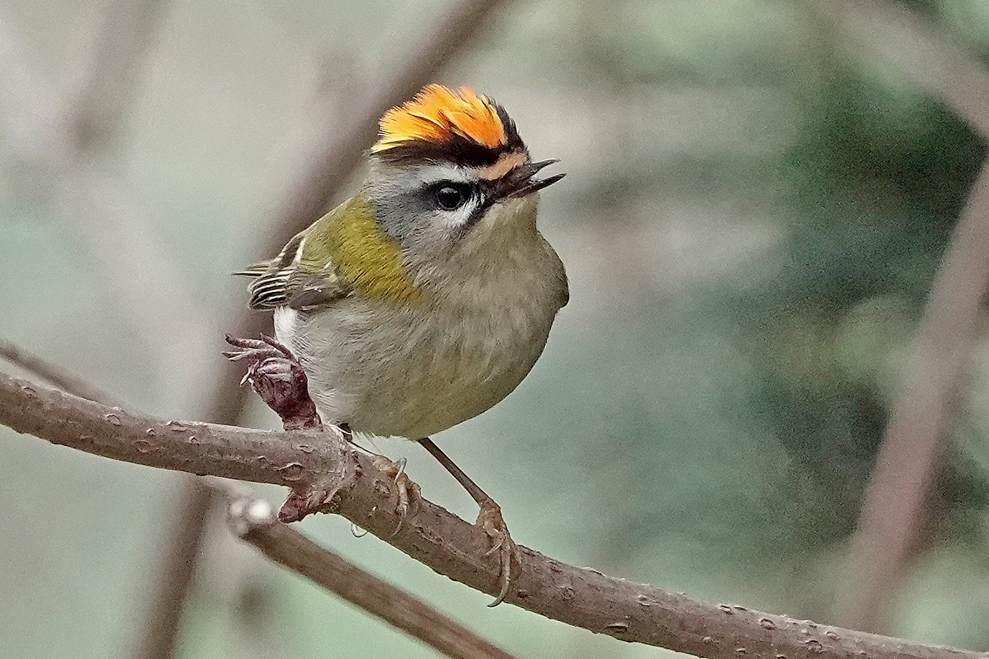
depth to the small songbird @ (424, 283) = 0.247 m.
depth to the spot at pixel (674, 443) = 0.281 m.
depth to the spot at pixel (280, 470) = 0.186 m.
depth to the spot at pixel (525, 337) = 0.247 m.
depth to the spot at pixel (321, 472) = 0.190 m.
